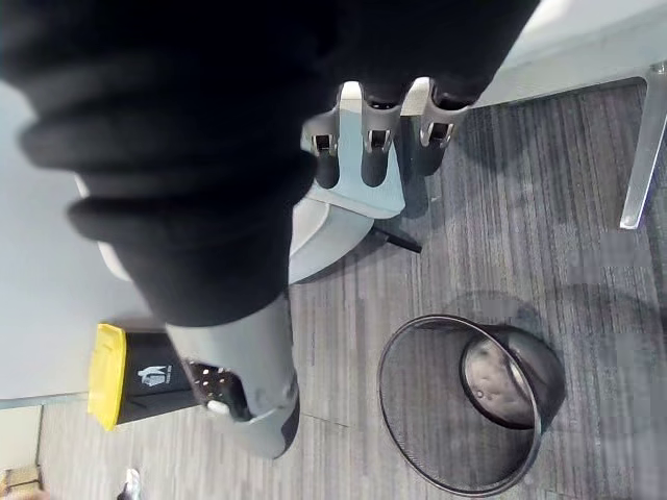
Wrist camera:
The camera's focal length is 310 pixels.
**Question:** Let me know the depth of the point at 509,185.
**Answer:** Roughly 0.658 m.

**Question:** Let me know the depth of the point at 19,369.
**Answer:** Roughly 1.173 m.

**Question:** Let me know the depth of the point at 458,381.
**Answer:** Roughly 0.684 m.

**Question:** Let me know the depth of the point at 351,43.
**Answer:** Roughly 0.050 m.

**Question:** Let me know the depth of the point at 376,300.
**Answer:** Roughly 0.851 m.

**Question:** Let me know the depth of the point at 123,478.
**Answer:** Roughly 1.994 m.

